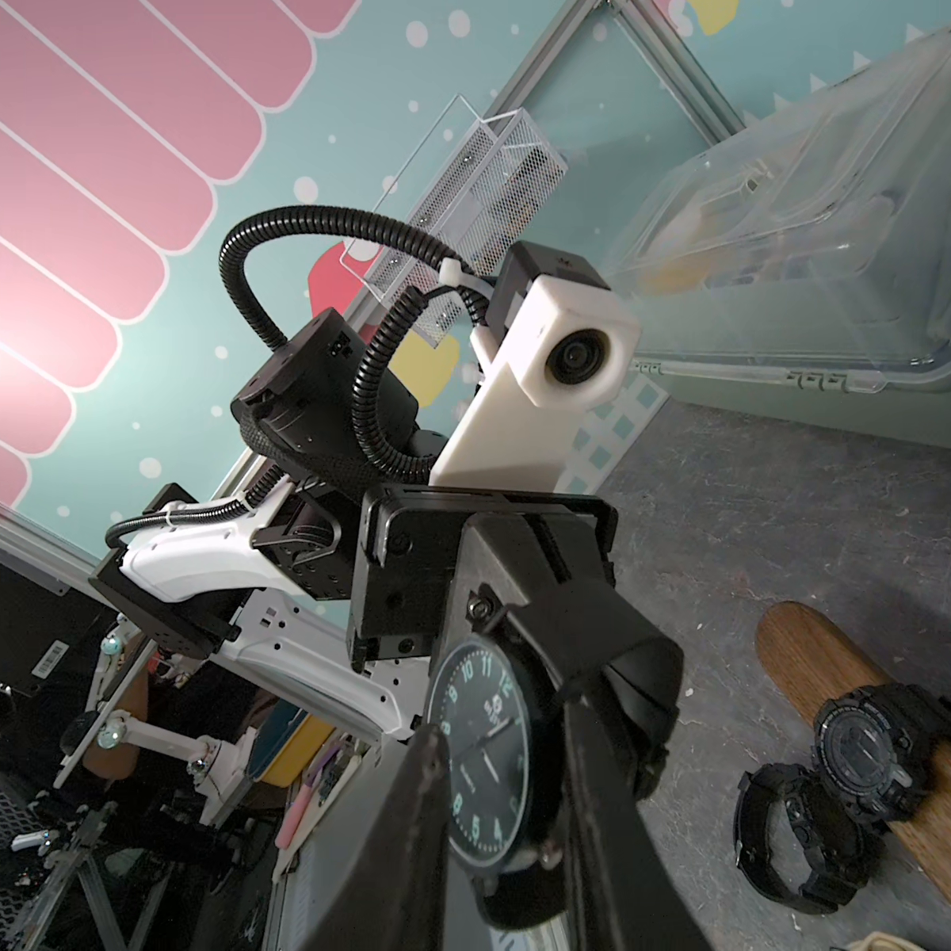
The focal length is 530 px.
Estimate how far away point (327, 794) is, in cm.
89.9
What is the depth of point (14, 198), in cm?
63.0
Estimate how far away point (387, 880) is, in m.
0.065
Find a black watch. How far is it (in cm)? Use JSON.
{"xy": [880, 727], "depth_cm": 25.9}
